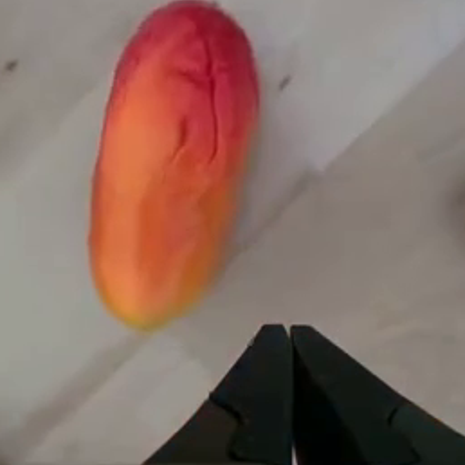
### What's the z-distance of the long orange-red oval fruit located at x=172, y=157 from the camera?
19.3 centimeters

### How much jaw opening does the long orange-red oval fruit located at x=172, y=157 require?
5.0 centimeters

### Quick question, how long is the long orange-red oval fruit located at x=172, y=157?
11.6 centimeters

